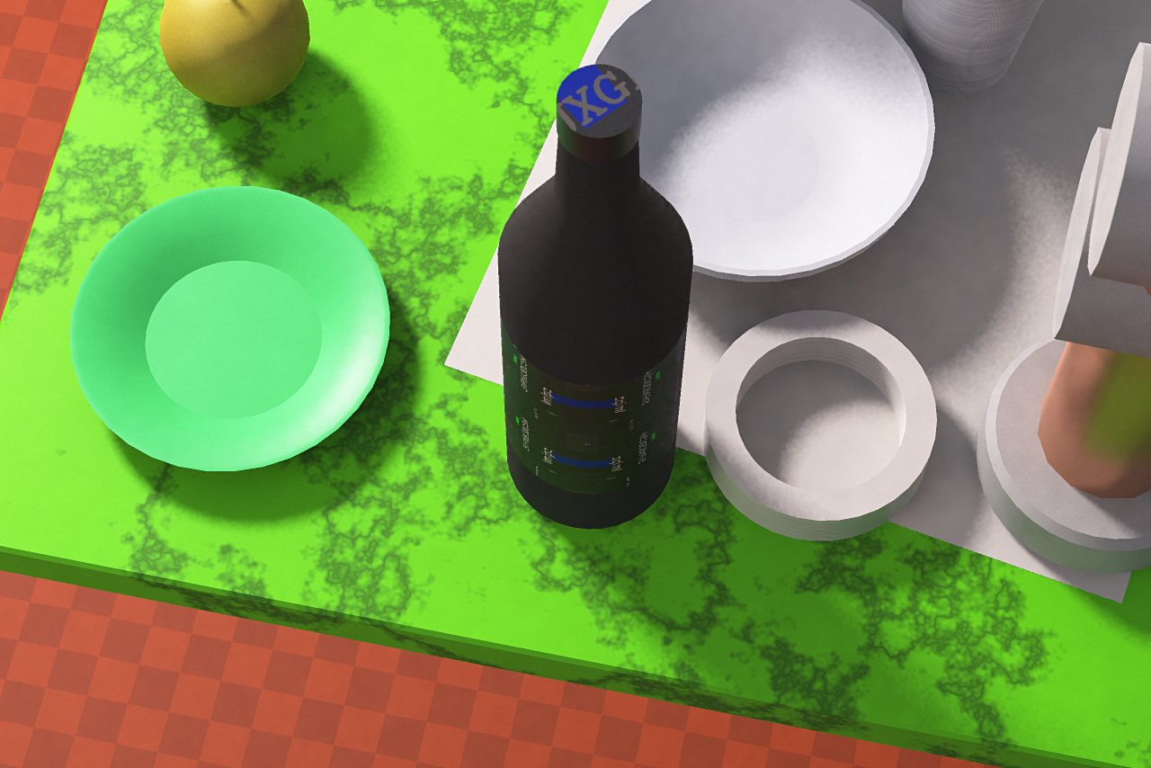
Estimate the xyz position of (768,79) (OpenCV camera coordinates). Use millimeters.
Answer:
(93, -147, 1253)

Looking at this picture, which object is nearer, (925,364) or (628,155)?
(628,155)

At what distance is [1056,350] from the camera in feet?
3.80

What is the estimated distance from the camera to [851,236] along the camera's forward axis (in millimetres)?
1203

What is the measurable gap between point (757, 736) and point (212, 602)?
3.059 ft

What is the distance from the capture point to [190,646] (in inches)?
80.80

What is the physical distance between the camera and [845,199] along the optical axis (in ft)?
4.01

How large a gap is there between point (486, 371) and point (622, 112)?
1.015ft

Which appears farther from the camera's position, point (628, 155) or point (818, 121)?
point (818, 121)

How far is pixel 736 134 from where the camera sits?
1.24 metres

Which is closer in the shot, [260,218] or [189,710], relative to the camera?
[260,218]

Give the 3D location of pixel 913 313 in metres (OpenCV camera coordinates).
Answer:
(0.157, -0.033, 1.205)

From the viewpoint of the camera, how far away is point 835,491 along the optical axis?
3.742 ft

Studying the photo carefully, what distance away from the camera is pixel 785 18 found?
124.7 cm

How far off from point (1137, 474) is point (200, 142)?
46.7cm

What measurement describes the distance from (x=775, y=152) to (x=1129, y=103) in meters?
0.36

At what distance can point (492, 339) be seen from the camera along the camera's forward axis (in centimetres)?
119.8
